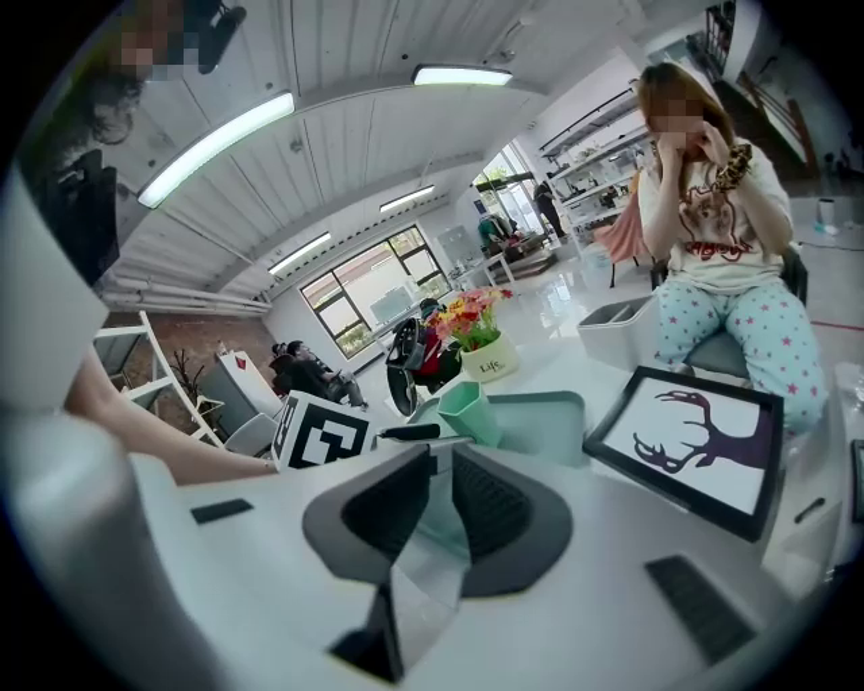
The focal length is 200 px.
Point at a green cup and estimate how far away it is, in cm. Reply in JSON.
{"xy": [466, 409], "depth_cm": 23.9}
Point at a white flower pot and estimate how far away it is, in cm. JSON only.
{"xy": [490, 363], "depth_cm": 41.1}
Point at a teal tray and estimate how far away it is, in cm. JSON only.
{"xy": [544, 425], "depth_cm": 25.1}
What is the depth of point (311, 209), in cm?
242.7
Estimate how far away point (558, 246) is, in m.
3.272
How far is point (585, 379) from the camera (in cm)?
27.6
